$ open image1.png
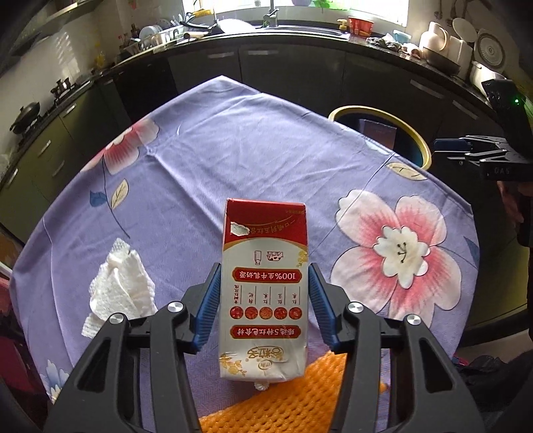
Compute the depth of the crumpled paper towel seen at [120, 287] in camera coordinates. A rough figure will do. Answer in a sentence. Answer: The camera is separated from the crumpled paper towel seen at [120, 287] by 124 mm.
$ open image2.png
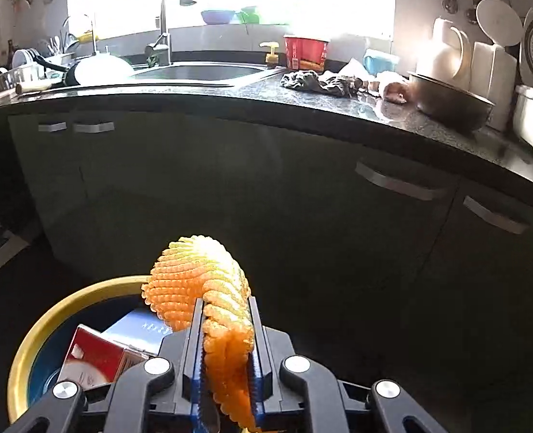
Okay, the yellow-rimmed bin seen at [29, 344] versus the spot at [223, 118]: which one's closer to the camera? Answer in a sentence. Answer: Out of the yellow-rimmed bin seen at [29, 344] and the spot at [223, 118], closest to the camera is the yellow-rimmed bin seen at [29, 344].
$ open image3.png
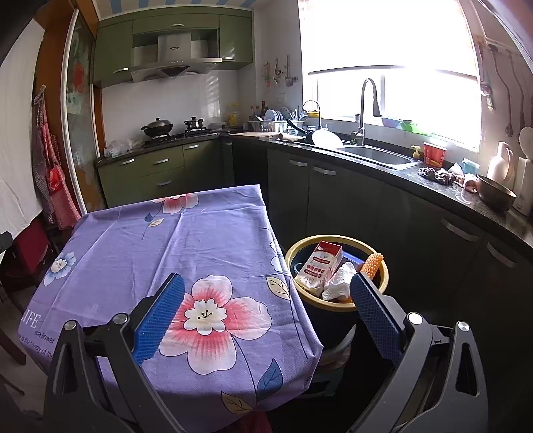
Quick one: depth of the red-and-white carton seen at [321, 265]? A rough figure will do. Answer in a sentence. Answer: The depth of the red-and-white carton seen at [321, 265] is 382 mm.
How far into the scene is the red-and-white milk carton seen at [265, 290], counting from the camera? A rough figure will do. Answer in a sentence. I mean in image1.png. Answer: Along the camera's viewing axis, the red-and-white milk carton seen at [265, 290] is 104 mm out.
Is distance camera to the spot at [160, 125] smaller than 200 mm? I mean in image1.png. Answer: no
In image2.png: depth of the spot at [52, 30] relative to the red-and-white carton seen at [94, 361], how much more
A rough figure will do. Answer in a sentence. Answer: The spot at [52, 30] sits deeper in the scene than the red-and-white carton seen at [94, 361], by 824 mm.
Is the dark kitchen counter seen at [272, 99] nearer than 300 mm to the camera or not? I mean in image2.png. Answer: no
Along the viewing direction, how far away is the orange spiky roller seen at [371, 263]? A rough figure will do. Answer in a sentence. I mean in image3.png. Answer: The scene depth at the orange spiky roller seen at [371, 263] is 373 mm.
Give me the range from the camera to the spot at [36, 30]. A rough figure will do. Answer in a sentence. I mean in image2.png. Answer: Seen from the camera, the spot at [36, 30] lies at a depth of 1005 mm.
